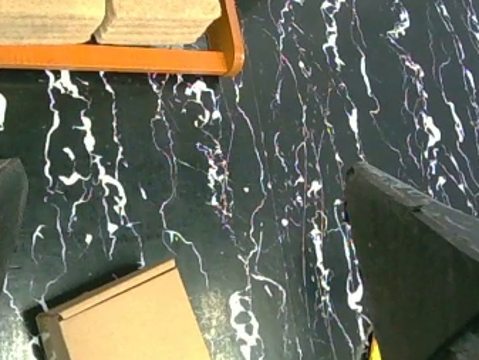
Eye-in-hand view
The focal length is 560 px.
Input: From the wrist camera, does the box at (127, 353) show up left or right of the gripper?
Output: left
